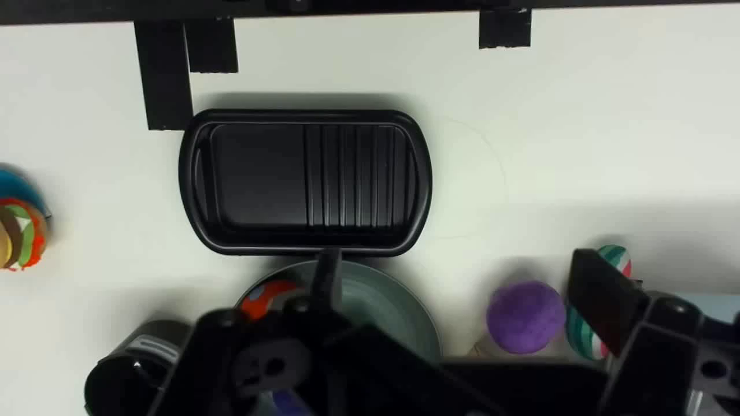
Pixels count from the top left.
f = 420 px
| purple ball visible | Yes. |
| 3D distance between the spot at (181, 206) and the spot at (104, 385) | 21 cm. |
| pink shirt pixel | Not in frame. |
